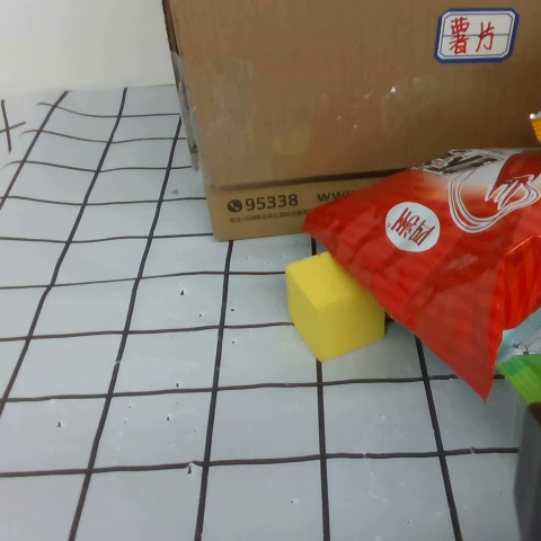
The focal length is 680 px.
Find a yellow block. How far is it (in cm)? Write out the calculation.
Pixel: (334, 306)
Edge pixels: (315, 255), (351, 351)
Apparent size = sqrt((351 - 315)^2 + (351 - 255)^2) = 103 px
True size ≈ 4.7 cm
Depth = focal length * true size / apparent size = 680 * 4.7 / 103 = 31.0 cm
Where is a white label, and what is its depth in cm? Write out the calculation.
Pixel: (477, 34)
Edge pixels: (437, 35), (515, 35)
Apparent size = 515 - 437 = 78 px
True size ≈ 3.7 cm
Depth = focal length * true size / apparent size = 680 * 3.7 / 78 = 32.3 cm
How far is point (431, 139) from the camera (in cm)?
35.6
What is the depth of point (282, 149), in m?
0.349
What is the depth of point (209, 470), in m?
0.266
